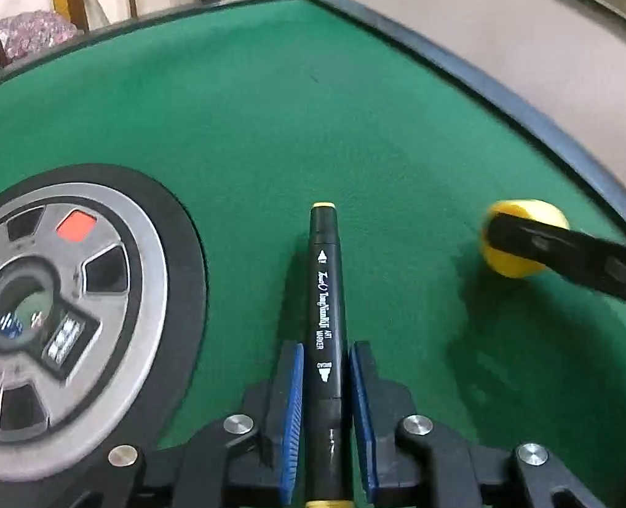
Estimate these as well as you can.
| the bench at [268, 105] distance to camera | 0.29 m |
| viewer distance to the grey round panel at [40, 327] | 0.16 m |
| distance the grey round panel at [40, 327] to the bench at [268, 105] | 0.23 m |
